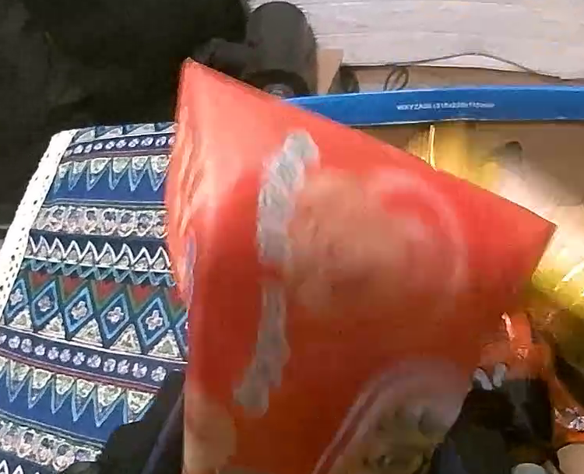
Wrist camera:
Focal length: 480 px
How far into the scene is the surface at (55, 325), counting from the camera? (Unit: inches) Approximately 14.1in.
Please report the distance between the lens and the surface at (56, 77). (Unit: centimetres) Approximately 46.3cm.
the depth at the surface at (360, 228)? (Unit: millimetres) Approximately 91mm.
